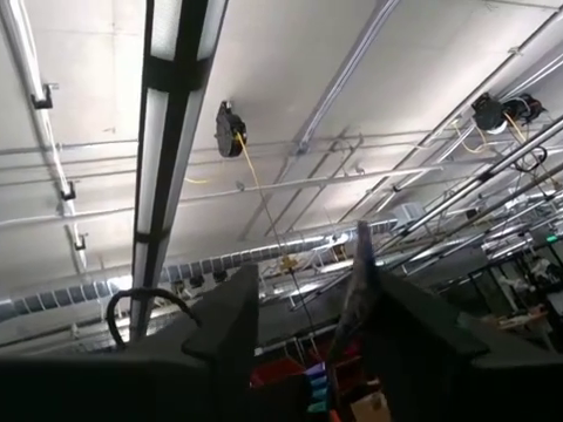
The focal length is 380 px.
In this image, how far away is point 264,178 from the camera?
354.8cm

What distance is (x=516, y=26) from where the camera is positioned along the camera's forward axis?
276.2 centimetres

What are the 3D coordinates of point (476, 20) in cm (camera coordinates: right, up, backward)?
(131.8, 129.0, -258.9)

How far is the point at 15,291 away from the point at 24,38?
2.782 m

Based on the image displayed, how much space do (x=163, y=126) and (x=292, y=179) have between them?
8.095 ft

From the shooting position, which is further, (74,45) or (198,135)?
(198,135)

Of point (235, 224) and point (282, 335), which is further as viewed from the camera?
point (282, 335)

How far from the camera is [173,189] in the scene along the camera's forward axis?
171.7cm

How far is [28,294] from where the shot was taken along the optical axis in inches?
136.78

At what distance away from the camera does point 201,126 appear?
8.668 ft

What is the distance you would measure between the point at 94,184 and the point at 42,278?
5.095ft

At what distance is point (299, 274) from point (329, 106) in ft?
8.559

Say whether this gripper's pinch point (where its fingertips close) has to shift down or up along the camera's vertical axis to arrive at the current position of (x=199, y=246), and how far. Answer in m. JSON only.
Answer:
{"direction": "down", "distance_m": 0.387}

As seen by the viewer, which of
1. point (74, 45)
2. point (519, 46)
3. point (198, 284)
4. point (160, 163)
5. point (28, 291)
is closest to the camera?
point (160, 163)

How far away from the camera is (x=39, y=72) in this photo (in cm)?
184.9

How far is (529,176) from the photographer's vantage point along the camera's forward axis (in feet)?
15.911

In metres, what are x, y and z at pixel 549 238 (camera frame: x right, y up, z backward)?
(3.507, -0.361, -5.030)

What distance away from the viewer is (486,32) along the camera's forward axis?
273.2 centimetres

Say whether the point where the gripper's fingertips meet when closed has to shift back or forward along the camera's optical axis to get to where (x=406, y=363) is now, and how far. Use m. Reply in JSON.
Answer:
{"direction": "back", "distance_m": 0.032}

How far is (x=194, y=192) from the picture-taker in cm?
333.2

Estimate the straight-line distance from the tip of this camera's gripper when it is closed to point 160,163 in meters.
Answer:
1.501

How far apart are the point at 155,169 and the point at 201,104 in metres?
0.379

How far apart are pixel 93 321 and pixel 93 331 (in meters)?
0.108

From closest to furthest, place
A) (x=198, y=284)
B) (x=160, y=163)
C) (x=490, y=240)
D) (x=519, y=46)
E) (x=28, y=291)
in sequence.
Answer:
(x=160, y=163)
(x=519, y=46)
(x=28, y=291)
(x=198, y=284)
(x=490, y=240)

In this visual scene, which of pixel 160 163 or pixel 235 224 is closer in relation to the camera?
pixel 160 163

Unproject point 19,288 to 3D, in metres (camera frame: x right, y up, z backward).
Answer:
(-2.555, -0.759, -3.572)

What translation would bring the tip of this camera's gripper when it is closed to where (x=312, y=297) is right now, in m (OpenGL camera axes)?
(0.399, -1.125, -4.931)
